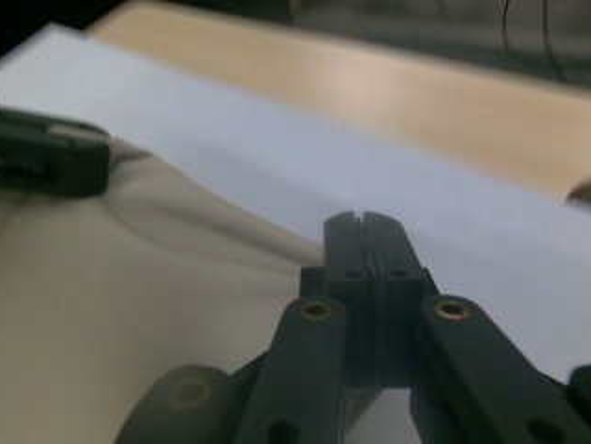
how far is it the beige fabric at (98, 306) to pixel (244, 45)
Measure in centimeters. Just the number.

29.7

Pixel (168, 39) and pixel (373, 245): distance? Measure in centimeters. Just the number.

41.1

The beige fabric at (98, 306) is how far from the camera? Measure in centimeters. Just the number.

15.4

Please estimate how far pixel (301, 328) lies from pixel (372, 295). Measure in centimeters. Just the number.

1.9

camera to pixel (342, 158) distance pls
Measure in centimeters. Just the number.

23.1

